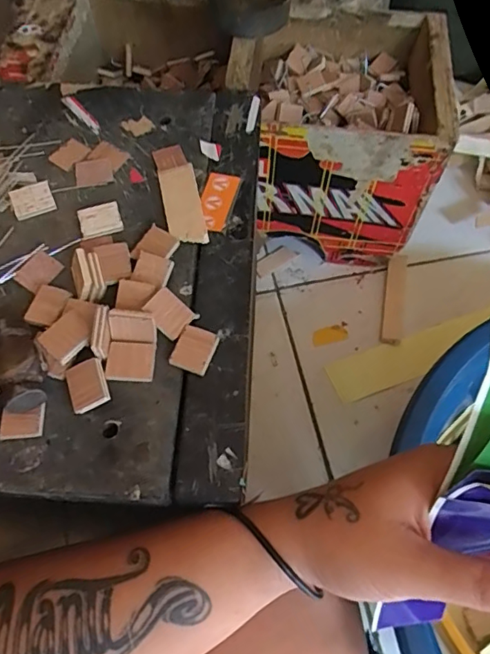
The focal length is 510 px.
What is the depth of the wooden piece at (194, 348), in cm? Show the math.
Edge pixels: (204, 329), (185, 371)
Physical span ≈ 2.5 cm
Span in the image = sqrt((204 - 185)^2 + (371 - 329)^2) = 46 px
Distance from the camera = focal length * physical span / span in the image = 510 * 2.5 / 46 = 27.7 cm
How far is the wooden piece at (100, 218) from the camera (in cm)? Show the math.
Edge pixels: (80, 226), (120, 215)
Physical span ≈ 2.6 cm
Span in the image = sqrt((120 - 80)^2 + (226 - 215)^2) = 41 px
Distance from the camera = focal length * physical span / span in the image = 510 * 2.6 / 41 = 32.3 cm
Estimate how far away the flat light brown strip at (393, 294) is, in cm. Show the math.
Edge pixels: (397, 255), (390, 344)
Physical span ≈ 9.2 cm
Span in the image = sqrt((397 - 390)^2 + (344 - 255)^2) = 89 px
Distance from the camera = focal length * physical span / span in the image = 510 * 9.2 / 89 = 52.7 cm
